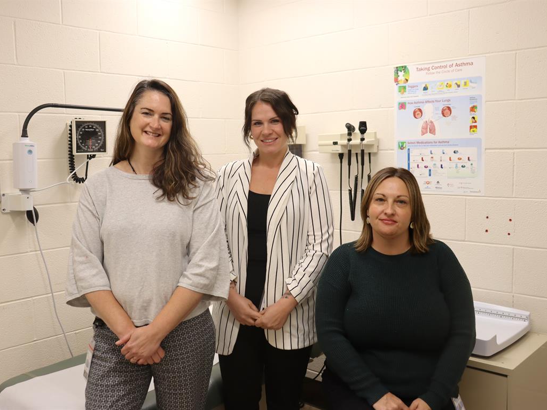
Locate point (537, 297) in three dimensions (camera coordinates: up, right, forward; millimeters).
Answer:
(-418, 1197, 2385)

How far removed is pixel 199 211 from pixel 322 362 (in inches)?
71.5

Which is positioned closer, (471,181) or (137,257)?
(137,257)

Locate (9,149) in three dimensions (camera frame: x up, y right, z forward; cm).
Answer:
(25, -121, 239)

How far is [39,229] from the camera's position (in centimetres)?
251

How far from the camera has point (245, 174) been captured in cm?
194

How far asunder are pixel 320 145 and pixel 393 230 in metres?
1.34

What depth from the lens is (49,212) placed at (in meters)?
2.55

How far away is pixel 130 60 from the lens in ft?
9.48

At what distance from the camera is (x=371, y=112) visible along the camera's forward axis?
9.42 feet

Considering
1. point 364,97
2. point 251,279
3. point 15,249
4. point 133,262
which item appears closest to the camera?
point 133,262

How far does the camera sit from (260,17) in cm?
336

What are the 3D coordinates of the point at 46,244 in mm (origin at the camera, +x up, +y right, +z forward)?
(-194, -1106, 2551)

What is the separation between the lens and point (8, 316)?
8.00 ft

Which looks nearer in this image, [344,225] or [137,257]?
[137,257]

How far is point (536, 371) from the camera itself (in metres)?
2.15

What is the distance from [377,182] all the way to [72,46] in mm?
1737

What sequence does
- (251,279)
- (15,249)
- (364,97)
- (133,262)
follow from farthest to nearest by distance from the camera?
(364,97) > (15,249) > (251,279) > (133,262)

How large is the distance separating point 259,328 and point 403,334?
1.62 ft

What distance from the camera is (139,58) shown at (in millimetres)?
2936

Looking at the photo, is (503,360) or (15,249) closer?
(503,360)

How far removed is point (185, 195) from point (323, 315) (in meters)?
0.63

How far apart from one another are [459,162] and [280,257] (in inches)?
47.6
